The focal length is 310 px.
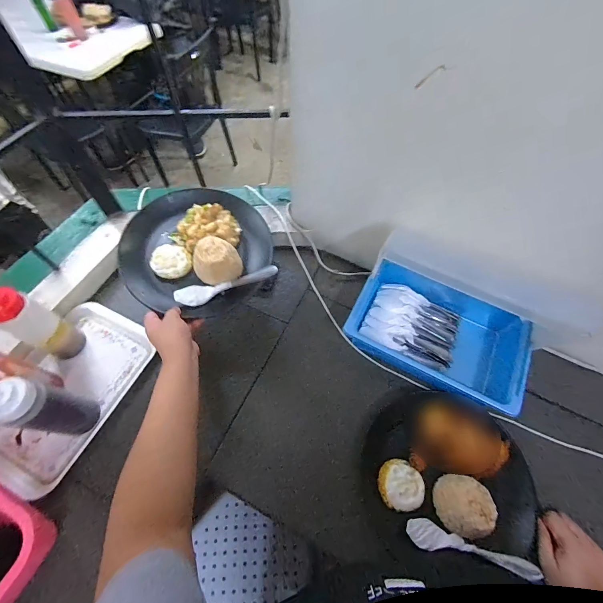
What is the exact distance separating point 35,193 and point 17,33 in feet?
2.870

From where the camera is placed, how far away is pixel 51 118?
203.3 centimetres

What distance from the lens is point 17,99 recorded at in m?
1.822

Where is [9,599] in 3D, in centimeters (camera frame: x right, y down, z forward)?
(-36.7, 37.5, 39.2)

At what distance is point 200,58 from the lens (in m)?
1.885

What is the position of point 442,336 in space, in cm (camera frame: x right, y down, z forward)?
(28.3, 7.1, 62.9)

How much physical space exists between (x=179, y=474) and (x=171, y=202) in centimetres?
48.2

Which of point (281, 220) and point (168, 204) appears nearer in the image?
point (168, 204)

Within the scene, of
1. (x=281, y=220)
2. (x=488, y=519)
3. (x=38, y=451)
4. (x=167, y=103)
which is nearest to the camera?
(x=488, y=519)

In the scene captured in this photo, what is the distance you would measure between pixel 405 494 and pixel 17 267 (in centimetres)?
93.9

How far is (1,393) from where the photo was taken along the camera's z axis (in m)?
0.389

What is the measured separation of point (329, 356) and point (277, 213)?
1.142ft

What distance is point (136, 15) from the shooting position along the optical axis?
1858 millimetres

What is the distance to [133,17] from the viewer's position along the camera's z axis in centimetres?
187.8

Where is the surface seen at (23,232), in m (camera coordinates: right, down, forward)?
(-1.021, -0.252, 1.149)

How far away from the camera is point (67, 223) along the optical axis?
71.9 cm

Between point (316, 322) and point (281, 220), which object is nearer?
point (316, 322)

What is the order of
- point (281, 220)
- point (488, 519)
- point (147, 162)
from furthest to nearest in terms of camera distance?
point (147, 162)
point (281, 220)
point (488, 519)

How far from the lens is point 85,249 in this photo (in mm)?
678

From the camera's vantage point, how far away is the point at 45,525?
1.508 feet

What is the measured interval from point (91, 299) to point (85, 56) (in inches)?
80.93

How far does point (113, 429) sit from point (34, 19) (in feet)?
8.488

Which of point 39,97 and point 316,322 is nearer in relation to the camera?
point 316,322
